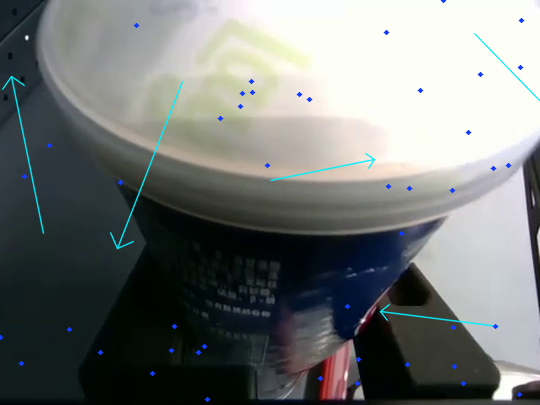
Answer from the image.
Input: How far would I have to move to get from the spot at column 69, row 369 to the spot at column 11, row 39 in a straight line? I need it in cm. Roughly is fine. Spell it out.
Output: Twenty-nine centimetres.
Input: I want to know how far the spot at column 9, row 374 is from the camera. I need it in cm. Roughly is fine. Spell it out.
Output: Twenty centimetres.
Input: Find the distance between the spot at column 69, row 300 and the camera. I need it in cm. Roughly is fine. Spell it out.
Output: Twenty-three centimetres.
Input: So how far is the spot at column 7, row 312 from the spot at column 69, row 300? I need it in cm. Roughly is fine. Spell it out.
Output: Four centimetres.
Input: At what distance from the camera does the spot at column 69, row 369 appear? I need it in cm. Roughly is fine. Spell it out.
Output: Twenty-one centimetres.
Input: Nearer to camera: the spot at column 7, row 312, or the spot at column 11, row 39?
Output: The spot at column 7, row 312.
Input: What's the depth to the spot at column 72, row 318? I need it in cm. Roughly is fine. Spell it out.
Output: Twenty-two centimetres.
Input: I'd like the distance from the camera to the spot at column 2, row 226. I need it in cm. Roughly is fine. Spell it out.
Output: Twenty-five centimetres.
